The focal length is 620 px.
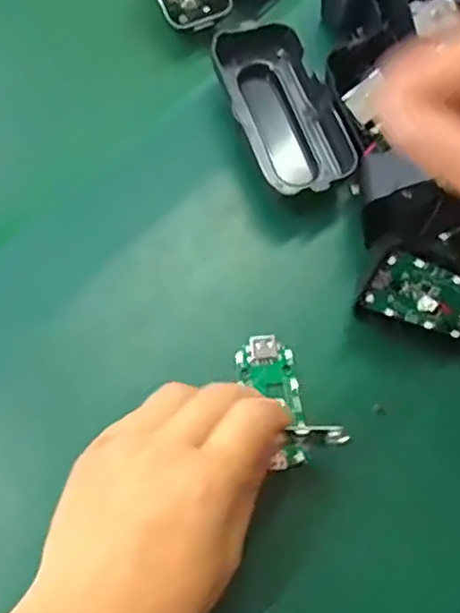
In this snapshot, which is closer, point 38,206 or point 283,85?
point 283,85

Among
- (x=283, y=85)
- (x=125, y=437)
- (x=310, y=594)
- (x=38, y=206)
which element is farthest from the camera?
(x=38, y=206)

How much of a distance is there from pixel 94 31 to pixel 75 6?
4.6 cm

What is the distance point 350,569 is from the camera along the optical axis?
290mm

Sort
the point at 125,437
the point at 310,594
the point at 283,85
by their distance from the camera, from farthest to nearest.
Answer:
the point at 283,85 → the point at 310,594 → the point at 125,437

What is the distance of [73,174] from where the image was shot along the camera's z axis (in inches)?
43.17

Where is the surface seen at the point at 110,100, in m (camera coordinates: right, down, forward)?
(-0.206, -0.355, 1.064)

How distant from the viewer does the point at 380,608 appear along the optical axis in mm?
286

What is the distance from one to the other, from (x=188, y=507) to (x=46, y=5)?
986 mm

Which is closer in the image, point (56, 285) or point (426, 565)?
point (426, 565)

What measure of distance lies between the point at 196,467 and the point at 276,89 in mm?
244

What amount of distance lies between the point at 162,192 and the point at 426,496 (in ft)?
3.056

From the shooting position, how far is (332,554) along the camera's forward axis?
0.291 metres

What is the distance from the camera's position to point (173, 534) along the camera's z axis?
209 millimetres

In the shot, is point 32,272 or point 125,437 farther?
point 32,272

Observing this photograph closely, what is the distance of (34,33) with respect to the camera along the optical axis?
1004 millimetres

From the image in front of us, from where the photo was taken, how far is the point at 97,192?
1.118m

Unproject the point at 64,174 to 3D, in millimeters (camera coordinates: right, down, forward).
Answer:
(-294, -235, 1093)

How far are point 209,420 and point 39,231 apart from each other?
0.932 metres

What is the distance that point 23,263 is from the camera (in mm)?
1081

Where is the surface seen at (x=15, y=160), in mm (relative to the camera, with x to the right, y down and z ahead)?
(-372, -253, 1062)

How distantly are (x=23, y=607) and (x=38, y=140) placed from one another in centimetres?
97.0

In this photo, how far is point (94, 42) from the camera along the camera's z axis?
3.342 ft
